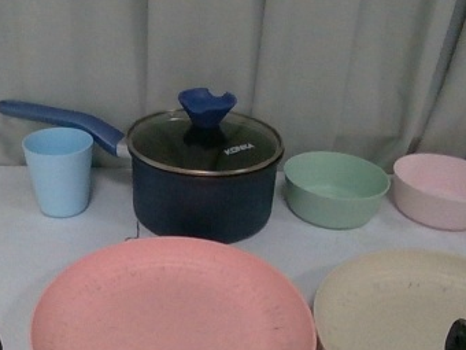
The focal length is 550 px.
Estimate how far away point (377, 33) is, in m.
0.612
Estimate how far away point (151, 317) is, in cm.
48.0
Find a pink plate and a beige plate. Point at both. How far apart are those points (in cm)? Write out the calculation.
Pink plate: pixel (173, 335), depth ≈ 46.1 cm
Beige plate: pixel (395, 331), depth ≈ 46.1 cm
Gap across the image ≈ 18.8 cm
Depth gap = 46.1 - 46.1 = 0.0 cm
Straight-line distance = √(gap across the image² + depth gap²) = √(18.8² + 0.0²) = 18.8 cm
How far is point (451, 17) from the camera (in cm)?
60.4
